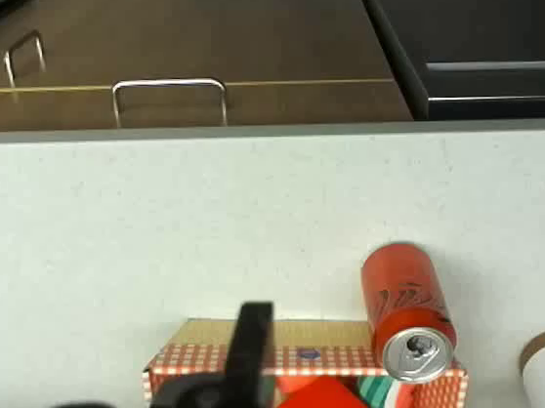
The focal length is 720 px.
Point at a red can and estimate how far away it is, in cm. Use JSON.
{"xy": [409, 317], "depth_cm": 53.5}
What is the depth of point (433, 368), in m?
0.542
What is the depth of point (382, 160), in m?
0.590
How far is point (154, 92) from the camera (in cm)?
72.0
